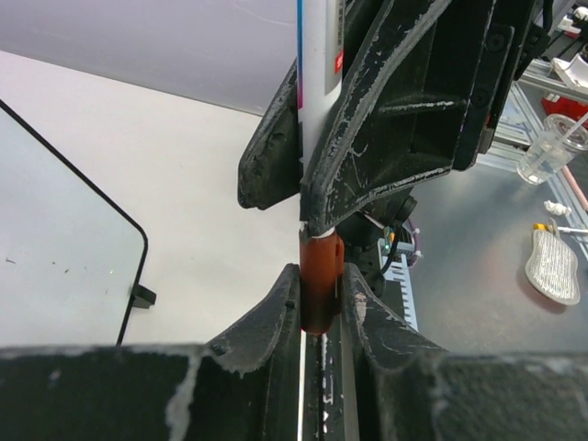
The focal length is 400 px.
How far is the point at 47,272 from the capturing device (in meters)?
0.33

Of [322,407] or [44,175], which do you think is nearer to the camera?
[44,175]

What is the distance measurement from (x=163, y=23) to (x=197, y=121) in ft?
0.56

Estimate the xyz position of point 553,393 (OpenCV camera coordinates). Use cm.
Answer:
(2.1, 1.4, 3.0)

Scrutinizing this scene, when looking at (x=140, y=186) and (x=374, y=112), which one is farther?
(x=140, y=186)

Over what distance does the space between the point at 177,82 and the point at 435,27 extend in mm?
691

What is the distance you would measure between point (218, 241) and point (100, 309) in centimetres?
17.1

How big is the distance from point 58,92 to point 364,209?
1.595ft

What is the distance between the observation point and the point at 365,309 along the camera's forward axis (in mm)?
96

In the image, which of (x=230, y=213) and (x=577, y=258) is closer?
(x=230, y=213)

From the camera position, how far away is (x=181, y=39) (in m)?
0.68

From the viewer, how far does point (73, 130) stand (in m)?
0.57

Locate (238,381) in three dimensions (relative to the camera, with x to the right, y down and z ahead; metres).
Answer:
(-0.006, 0.018, 0.044)

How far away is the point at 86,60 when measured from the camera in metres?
0.71

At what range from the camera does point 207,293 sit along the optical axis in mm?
467

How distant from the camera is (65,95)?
0.61 m

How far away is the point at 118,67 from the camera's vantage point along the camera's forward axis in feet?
2.36
